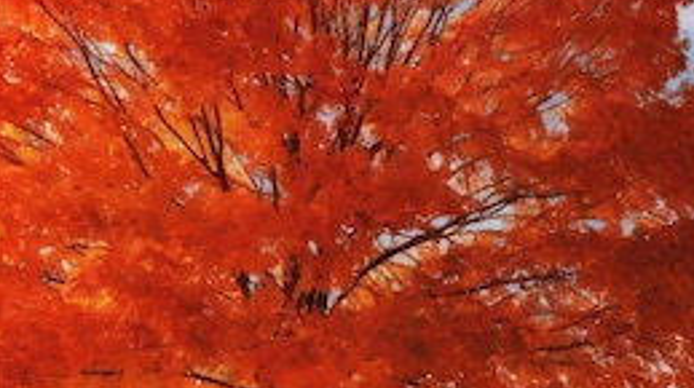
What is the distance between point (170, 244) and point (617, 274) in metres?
5.57

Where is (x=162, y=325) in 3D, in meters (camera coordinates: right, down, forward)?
(-2.16, 1.59, 11.96)

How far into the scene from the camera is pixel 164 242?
479 inches

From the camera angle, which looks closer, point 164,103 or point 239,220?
point 239,220

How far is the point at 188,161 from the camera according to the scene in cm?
1513

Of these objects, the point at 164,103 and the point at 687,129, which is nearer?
the point at 687,129

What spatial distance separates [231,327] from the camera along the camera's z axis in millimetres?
12276

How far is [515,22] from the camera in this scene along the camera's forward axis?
13.7 m

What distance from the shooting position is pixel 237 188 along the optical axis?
14.5 metres

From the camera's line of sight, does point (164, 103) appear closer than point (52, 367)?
No

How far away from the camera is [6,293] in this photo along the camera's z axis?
497 inches

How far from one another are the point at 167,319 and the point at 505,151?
15.4ft

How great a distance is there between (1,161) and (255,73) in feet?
12.1

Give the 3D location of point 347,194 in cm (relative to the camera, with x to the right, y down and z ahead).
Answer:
(3, 1, 1191)

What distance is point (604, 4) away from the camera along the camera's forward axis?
45.1ft

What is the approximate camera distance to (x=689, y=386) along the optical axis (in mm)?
13809

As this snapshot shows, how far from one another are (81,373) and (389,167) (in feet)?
16.8

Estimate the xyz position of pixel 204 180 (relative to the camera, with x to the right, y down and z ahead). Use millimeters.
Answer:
(-1919, -172, 13924)

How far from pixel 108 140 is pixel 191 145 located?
2.21 metres

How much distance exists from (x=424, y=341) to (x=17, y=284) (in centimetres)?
514

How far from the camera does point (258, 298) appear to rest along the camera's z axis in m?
12.8
